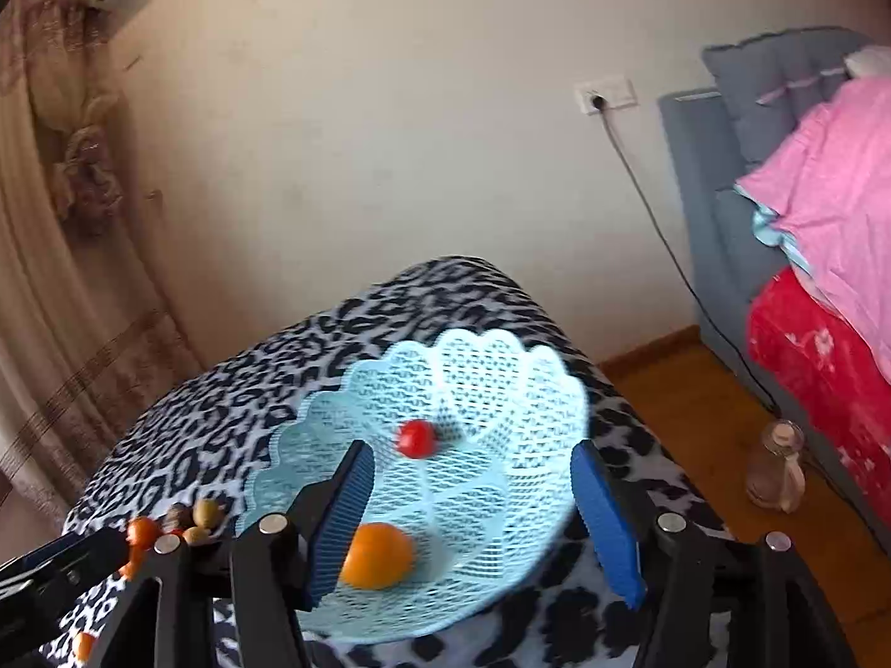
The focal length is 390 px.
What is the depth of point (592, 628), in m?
0.132
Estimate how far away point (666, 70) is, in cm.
83.0
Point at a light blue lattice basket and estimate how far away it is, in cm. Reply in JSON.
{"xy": [505, 377], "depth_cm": 25.7}
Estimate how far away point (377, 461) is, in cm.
27.3
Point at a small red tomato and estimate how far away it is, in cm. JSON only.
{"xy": [417, 438], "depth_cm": 25.4}
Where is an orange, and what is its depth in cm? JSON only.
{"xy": [376, 555], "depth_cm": 17.4}
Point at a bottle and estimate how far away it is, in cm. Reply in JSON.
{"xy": [778, 465], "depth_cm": 61.9}
